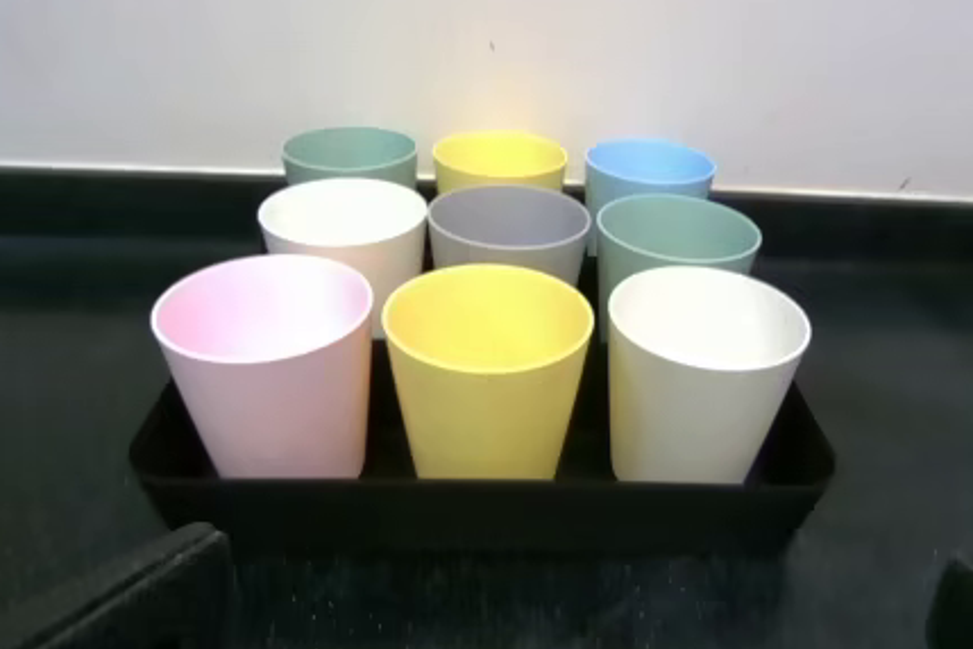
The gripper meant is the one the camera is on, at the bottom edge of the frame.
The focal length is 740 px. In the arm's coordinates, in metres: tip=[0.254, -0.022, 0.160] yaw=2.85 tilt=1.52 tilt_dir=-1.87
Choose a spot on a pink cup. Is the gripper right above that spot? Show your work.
Pink cup: pixel (266, 380)
Spot straight below the gripper: below the picture
Error right in the picture ~ -0.097 m
Error up in the picture ~ 0.135 m
Picture right, in the arm's axes = (cos(yaw), sin(yaw)) = (cos(2.85), sin(2.85)) = (-0.958, 0.287)
Picture up, in the arm's axes = (-sin(yaw), cos(yaw)) = (-0.287, -0.958)
Move = error right * picture right + error up * picture up = -0.097 * (-0.958, 0.287) + 0.135 * (-0.287, -0.958) = (0.054, -0.157) m
Target = tip + move = (0.254, -0.022) + (0.054, -0.157) = (0.308, -0.179) m
Length of the move = sqrt(0.054**2 + (-0.157)**2) = 0.166 m
Lined up (within 0.02 m)? 0.166 >= 0.02, so no
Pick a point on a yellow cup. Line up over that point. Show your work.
Yellow cup: pixel (488, 380)
Spot straight below the gripper: below the picture
Error right in the picture ~ -0.024 m
Error up in the picture ~ 0.136 m
Picture right, in the arm's axes = (cos(yaw), sin(yaw)) = (cos(2.85), sin(2.85)) = (-0.958, 0.287)
Picture up, in the arm's axes = (-sin(yaw), cos(yaw)) = (-0.287, -0.958)
Move = error right * picture right + error up * picture up = -0.024 * (-0.958, 0.287) + 0.136 * (-0.287, -0.958) = (-0.016, -0.137) m
Target = tip + move = (0.254, -0.022) + (-0.016, -0.137) = (0.238, -0.159) m
Length of the move = sqrt((-0.016)**2 + (-0.137)**2) = 0.138 m
Lined up to begin with (within 0.02 m)? 0.138 >= 0.02, so no
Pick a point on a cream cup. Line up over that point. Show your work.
Cream cup: pixel (708, 384)
Spot straight below the gripper: below the picture
Error right in the picture ~ 0.050 m
Error up in the picture ~ 0.150 m
Picture right, in the arm's axes = (cos(yaw), sin(yaw)) = (cos(2.85), sin(2.85)) = (-0.958, 0.287)
Picture up, in the arm's axes = (-sin(yaw), cos(yaw)) = (-0.287, -0.958)
Move = error right * picture right + error up * picture up = 0.050 * (-0.958, 0.287) + 0.150 * (-0.287, -0.958) = (-0.091, -0.129) m
Target = tip + move = (0.254, -0.022) + (-0.091, -0.129) = (0.163, -0.151) m
Length of the move = sqrt((-0.091)**2 + (-0.129)**2) = 0.158 m
Lined up to begin with (within 0.02 m)? 0.158 >= 0.02, so no
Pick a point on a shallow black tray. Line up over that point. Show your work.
Shallow black tray: pixel (481, 511)
Spot straight below the gripper: below the picture
Error right in the picture ~ -0.025 m
Error up in the picture ~ 0.138 m
Picture right, in the arm's axes = (cos(yaw), sin(yaw)) = (cos(2.85), sin(2.85)) = (-0.958, 0.287)
Picture up, in the arm's axes = (-sin(yaw), cos(yaw)) = (-0.287, -0.958)
Move = error right * picture right + error up * picture up = -0.025 * (-0.958, 0.287) + 0.138 * (-0.287, -0.958) = (-0.016, -0.139) m
Target = tip + move = (0.254, -0.022) + (-0.016, -0.139) = (0.238, -0.161) m
Length of the move = sqrt((-0.016)**2 + (-0.139)**2) = 0.140 m
Lined up to begin with (within 0.02 m)? 0.140 >= 0.02, so no
